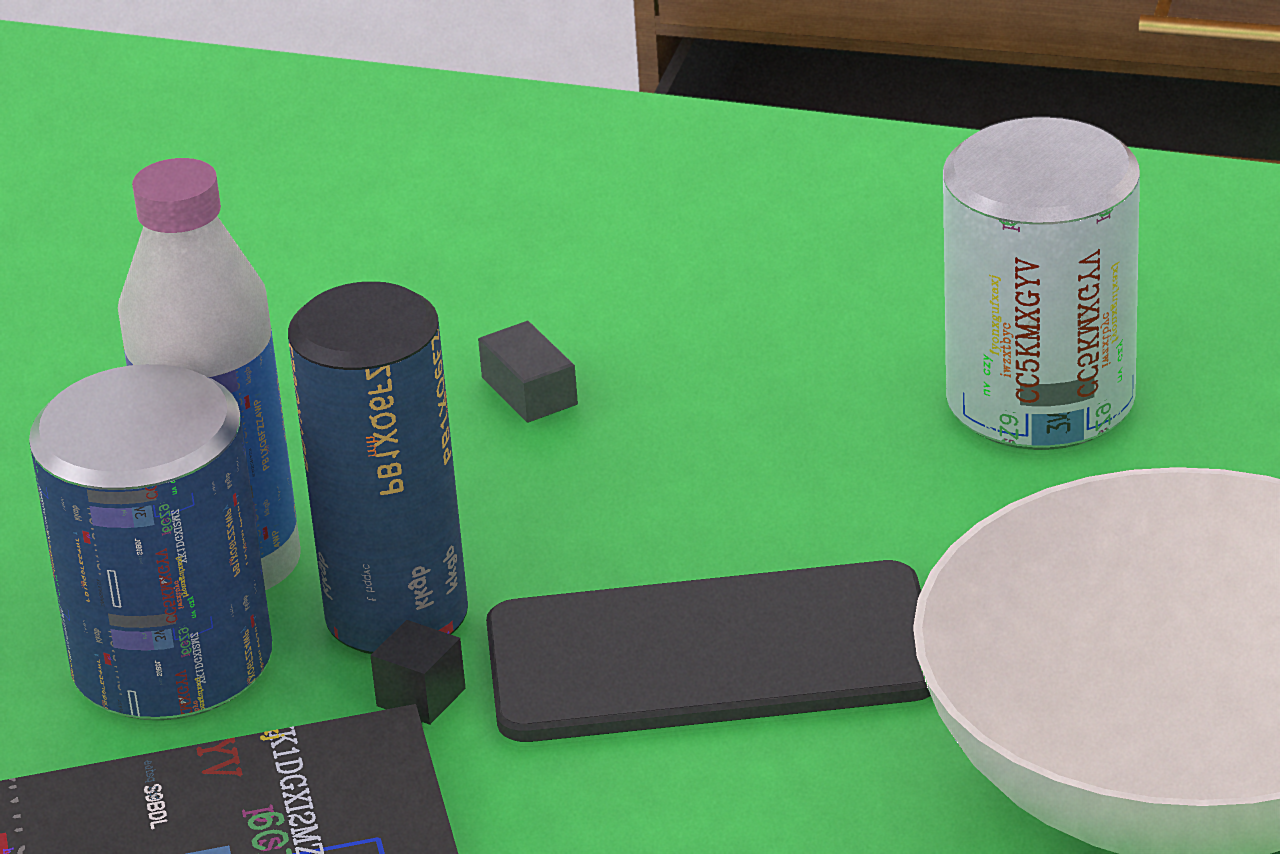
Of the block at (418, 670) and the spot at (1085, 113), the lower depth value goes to the block at (418, 670).
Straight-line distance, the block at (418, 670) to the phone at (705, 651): 0.1 m.
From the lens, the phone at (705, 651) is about 1.4 m away.
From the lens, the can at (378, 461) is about 1.4 m away.
